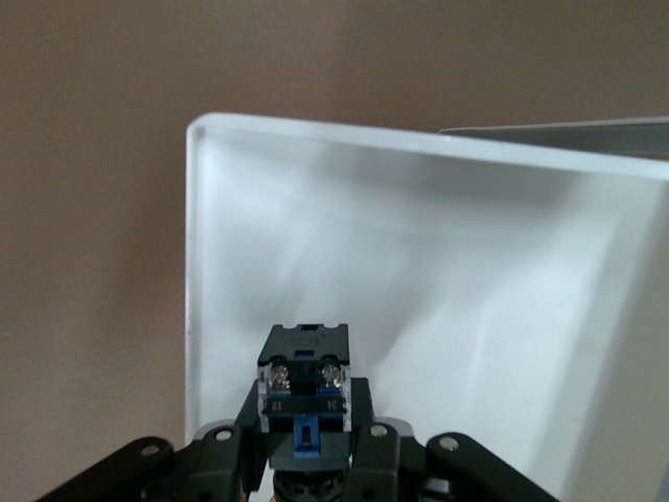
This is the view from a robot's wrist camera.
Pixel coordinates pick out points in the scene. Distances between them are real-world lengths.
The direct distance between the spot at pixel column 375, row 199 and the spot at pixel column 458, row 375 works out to 0.095 m.
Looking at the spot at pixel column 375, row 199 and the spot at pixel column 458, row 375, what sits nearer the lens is the spot at pixel column 375, row 199.
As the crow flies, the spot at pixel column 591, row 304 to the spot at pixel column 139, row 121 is 0.344 m.
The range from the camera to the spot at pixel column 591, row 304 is 0.180 m.
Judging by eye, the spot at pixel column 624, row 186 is 0.159 m from the camera.
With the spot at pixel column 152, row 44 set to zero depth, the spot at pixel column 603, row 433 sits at -0.129 m.
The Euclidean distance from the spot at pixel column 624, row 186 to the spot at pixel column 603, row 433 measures 0.116 m.
